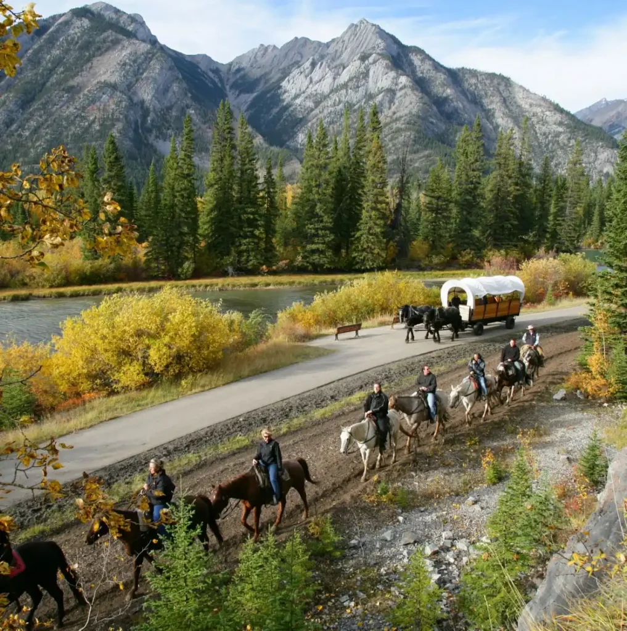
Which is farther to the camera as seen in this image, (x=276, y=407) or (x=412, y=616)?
(x=276, y=407)

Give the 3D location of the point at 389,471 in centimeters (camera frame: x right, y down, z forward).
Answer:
(180, 368, 1162)

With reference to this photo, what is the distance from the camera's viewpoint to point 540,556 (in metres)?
7.80

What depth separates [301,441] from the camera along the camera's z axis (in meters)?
13.2

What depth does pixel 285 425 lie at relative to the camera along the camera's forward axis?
14375mm

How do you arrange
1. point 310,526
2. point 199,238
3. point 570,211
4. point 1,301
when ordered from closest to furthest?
point 310,526 → point 1,301 → point 199,238 → point 570,211

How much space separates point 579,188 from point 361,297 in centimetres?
6437

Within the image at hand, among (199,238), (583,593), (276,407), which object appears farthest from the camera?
(199,238)

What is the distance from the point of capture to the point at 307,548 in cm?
866

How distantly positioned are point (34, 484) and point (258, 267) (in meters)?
53.2

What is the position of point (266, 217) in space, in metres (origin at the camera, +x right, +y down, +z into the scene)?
(-6.05, -12.61, 63.81)

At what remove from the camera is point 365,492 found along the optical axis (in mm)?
10602

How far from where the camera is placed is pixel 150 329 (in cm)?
1844

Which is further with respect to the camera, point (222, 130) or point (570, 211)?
point (570, 211)

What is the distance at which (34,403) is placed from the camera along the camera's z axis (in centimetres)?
1650

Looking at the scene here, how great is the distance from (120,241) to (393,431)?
9990mm

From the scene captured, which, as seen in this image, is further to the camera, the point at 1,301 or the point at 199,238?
the point at 199,238

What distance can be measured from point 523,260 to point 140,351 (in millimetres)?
59908

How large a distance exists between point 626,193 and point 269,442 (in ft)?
48.5

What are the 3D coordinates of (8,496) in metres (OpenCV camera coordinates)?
(-6.73, 4.01, 10.93)

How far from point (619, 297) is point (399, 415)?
9375 mm

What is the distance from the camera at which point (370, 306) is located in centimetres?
3256

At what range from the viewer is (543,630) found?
4180mm
